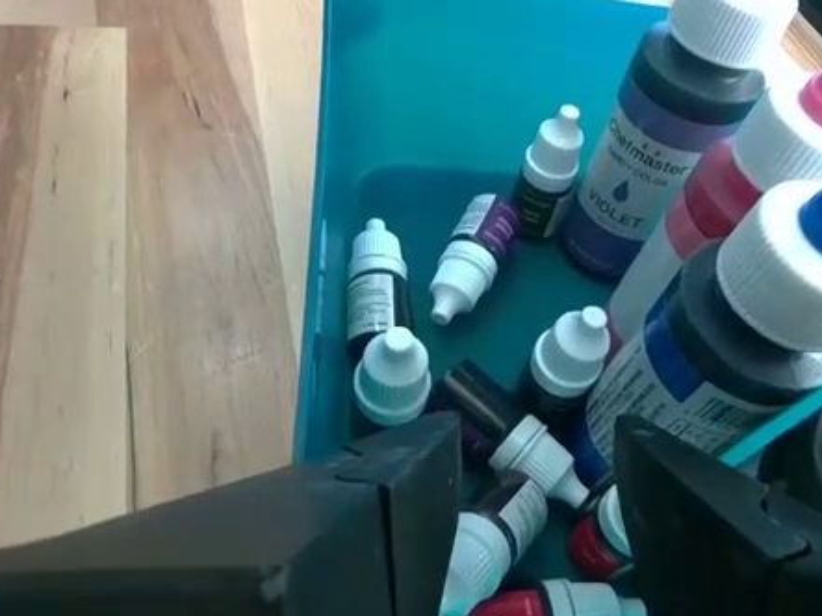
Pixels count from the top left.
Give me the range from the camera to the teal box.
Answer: It's roughly 19.3 cm from the lens.
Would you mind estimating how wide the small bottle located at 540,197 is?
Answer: Looks like 1.6 cm.
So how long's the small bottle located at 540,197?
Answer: About 4.5 cm.
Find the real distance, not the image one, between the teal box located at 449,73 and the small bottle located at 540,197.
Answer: The distance is about 4.9 cm.
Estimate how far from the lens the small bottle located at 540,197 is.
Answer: Close to 19.6 cm.
